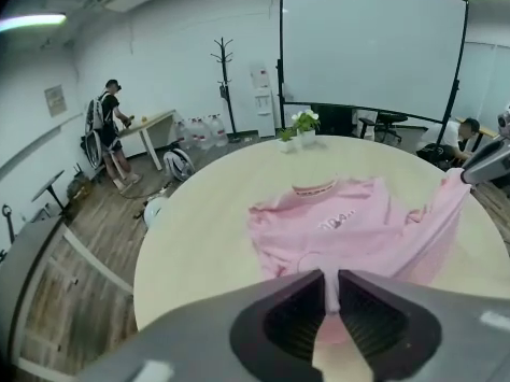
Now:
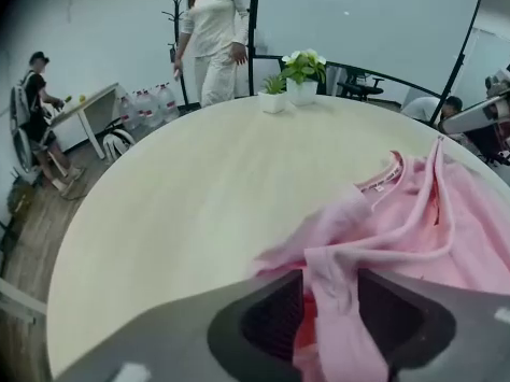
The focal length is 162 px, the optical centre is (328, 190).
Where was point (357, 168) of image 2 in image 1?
[318, 183]
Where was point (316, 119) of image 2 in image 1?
[311, 155]
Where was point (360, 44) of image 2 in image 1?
[363, 88]
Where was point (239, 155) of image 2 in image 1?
[262, 176]
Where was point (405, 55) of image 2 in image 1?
[402, 91]
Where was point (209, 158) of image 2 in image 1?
[247, 177]
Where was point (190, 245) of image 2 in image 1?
[235, 207]
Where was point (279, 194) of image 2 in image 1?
[274, 193]
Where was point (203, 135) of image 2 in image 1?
[246, 164]
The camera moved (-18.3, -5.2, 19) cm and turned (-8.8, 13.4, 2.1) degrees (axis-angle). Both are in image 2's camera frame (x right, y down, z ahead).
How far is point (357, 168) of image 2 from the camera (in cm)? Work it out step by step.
In image 1: (318, 183)
Lens distortion: small
With the camera's turn undone = (318, 183) rotated by (8.8, -13.4, -2.1) degrees = (277, 158)
Disparity in x = 277 - 357 = -80 px
Pixels from centre = 277 - 328 = -51 px
Depth = (focal length * move right - pixels from centre * move ahead) / disparity = (162 * (-18.3) - (-51) * 19) / (-80) = (-2964.6 - (-969)) / (-80) = -1995.6 / (-80) = 24.9 cm
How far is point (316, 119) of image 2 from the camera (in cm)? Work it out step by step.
In image 1: (311, 155)
Lens distortion: small
With the camera's turn undone = (311, 155) rotated by (8.8, -13.4, -2.1) degrees = (267, 126)
Disparity in x = 267 - 316 = -49 px
Pixels from centre = 267 - 328 = -61 px
Depth = (focal length * move right - pixels from centre * move ahead) / disparity = (162 * (-18.3) - (-61) * 19) / (-49) = (-2964.6 - (-1159)) / (-49) = -1805.6 / (-49) = 36.8 cm
